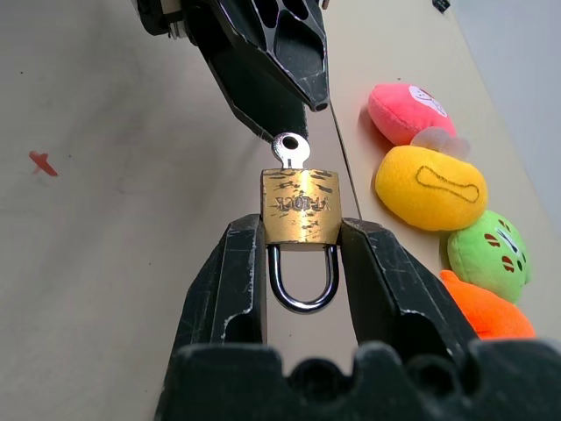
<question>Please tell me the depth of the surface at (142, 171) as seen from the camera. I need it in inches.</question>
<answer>~7.8 inches</answer>
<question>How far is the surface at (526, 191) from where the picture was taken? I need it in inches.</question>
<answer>~20.6 inches</answer>
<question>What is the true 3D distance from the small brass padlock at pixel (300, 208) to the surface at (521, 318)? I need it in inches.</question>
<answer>~10.1 inches</answer>
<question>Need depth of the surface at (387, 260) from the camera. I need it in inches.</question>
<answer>~2.9 inches</answer>
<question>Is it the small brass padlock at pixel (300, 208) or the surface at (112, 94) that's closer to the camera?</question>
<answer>The small brass padlock at pixel (300, 208)</answer>
